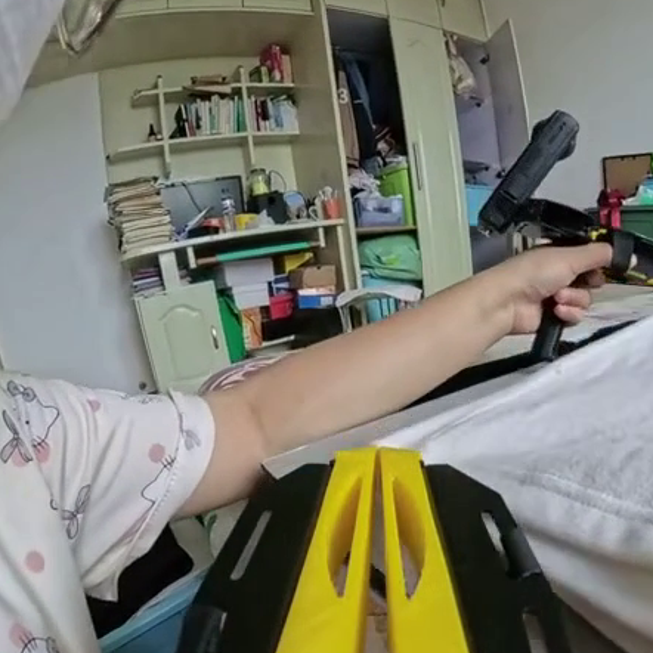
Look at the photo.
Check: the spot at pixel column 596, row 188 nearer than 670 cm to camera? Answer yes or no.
yes
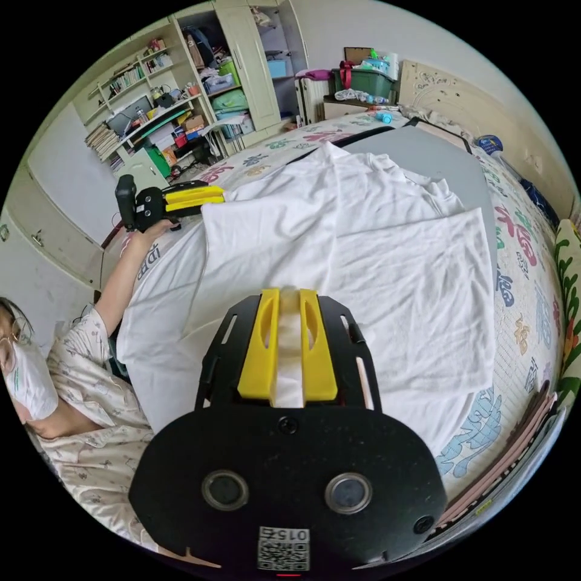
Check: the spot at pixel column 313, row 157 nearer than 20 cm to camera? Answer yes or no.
no
